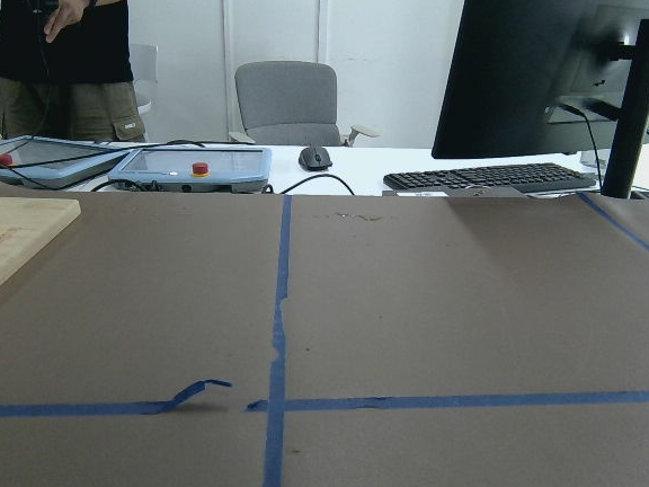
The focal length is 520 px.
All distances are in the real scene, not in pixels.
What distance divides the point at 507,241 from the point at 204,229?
13.08 inches

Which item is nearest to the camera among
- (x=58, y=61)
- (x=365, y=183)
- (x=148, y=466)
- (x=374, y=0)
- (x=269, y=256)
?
(x=148, y=466)

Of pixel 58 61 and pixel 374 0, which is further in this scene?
pixel 374 0

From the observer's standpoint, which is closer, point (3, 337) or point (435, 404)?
point (435, 404)

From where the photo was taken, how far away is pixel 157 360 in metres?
0.360

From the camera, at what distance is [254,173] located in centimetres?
100.9

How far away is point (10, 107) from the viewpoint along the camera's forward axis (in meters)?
1.485

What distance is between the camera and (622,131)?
2.424ft

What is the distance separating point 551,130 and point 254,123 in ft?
4.898

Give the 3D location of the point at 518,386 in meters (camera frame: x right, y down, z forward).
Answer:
(0.130, 0.096, 0.345)

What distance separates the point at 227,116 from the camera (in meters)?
2.494

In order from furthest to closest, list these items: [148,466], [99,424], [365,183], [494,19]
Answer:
[365,183], [494,19], [99,424], [148,466]

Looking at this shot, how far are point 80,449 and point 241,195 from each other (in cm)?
42.4

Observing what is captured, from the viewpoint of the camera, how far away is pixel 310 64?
6.906 ft

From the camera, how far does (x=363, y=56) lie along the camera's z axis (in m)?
2.427

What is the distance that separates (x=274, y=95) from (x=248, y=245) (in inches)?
65.58

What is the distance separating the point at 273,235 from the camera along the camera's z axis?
1.850 feet

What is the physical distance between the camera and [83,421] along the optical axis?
1.005 feet

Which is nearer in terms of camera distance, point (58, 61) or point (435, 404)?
point (435, 404)

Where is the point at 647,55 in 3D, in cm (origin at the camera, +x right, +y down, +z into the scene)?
(43.6, -25.4, 69.2)

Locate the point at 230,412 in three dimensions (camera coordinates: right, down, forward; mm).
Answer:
(-57, 102, 316)

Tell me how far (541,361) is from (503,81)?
18.36 inches

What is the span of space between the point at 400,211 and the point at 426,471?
1.319ft
